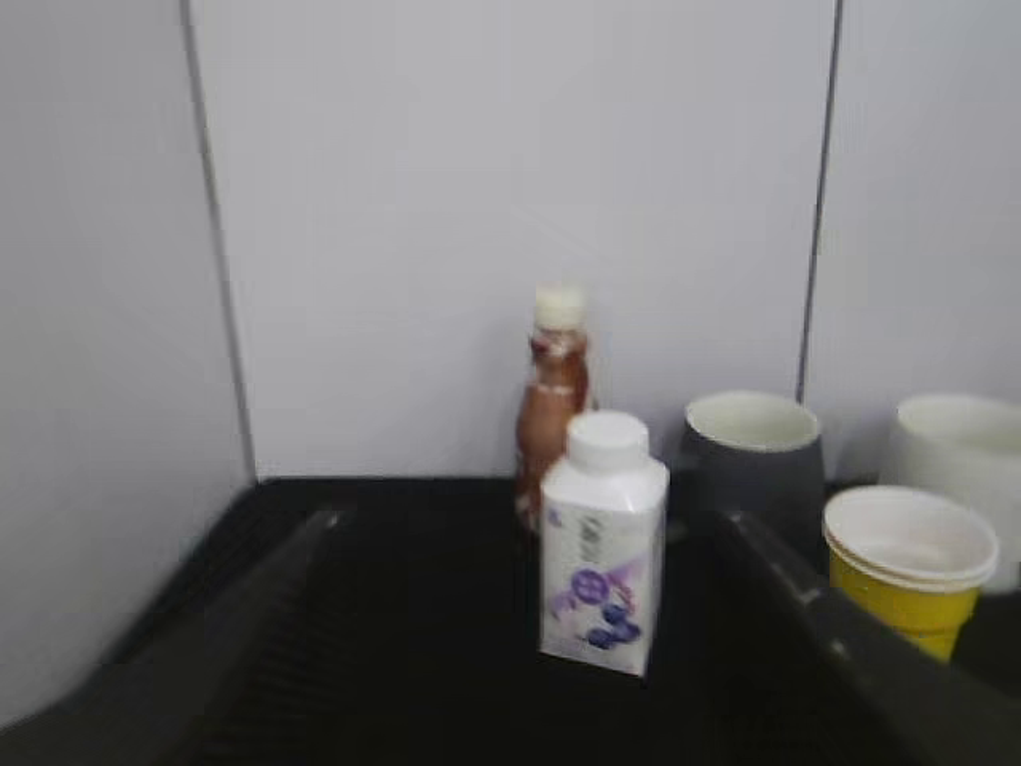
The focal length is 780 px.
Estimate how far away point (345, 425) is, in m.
0.617
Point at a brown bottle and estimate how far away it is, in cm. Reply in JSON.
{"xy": [554, 404], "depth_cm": 51.0}
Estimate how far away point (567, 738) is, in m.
0.363
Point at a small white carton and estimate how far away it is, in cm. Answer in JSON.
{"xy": [602, 544], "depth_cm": 38.6}
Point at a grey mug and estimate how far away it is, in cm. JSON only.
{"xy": [750, 455], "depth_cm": 48.3}
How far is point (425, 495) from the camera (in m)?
0.584
